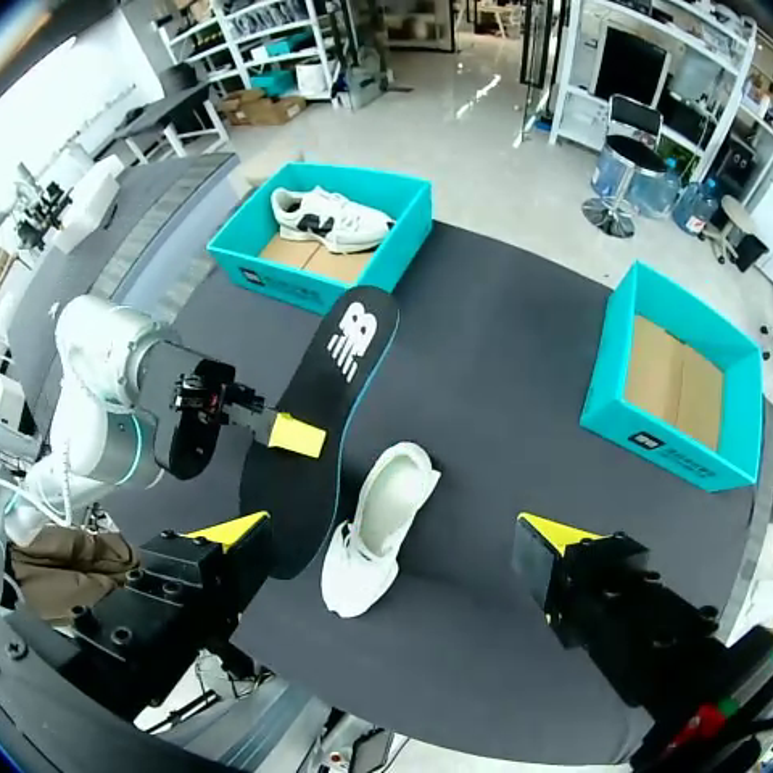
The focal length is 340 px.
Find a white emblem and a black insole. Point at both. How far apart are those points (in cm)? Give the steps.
White emblem: at (358, 326), depth: about 26.0 cm
Black insole: at (285, 483), depth: about 25.7 cm
Difference in the image plane: about 13.9 cm
Depth difference = 26.0 - 25.7 = 0.3 cm
Straight-line distance = sqrt(difference in the image plane^2 + depth difference^2) = sqrt(13.9^2 + 0.3^2) = 13.9 cm
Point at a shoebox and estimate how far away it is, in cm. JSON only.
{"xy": [677, 390], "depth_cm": 51.7}
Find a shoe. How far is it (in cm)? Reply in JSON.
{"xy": [361, 567], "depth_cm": 39.9}
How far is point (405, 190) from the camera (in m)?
0.601
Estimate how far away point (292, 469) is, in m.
0.258
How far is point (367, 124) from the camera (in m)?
2.159
